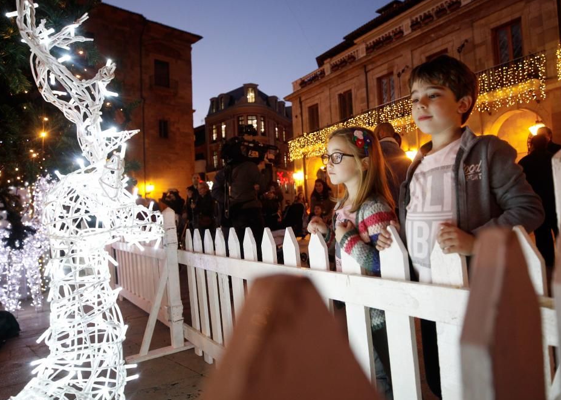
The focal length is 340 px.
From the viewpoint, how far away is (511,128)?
14.1 m

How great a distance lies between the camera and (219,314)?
280 cm

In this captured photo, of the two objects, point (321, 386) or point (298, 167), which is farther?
point (298, 167)

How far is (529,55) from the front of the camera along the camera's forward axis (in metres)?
11.8

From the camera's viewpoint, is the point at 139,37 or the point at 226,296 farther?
the point at 139,37

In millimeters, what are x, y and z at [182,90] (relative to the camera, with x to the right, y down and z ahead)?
(-6271, -7033, 22111)

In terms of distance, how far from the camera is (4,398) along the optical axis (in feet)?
8.30

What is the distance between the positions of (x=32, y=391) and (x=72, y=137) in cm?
306

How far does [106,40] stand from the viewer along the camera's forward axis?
753 inches

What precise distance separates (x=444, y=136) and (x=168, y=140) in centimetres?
2126

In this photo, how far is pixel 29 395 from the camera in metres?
1.64

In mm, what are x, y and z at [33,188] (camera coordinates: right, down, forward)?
(-3296, -153, 4618)

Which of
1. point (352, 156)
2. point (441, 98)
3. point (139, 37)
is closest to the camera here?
point (441, 98)

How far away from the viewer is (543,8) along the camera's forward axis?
11857mm

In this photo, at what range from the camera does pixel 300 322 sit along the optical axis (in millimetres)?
398

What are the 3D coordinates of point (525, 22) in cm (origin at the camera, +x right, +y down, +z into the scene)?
(891, -647, 1239)

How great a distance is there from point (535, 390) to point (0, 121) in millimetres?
4337

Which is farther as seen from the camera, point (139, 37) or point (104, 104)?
point (139, 37)

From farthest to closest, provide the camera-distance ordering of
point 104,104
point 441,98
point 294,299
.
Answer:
point 104,104 → point 441,98 → point 294,299

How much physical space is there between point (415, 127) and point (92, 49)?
15.2 metres

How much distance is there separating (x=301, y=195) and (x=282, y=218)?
803cm

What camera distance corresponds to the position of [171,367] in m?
2.92

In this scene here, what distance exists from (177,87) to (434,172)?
2268 cm
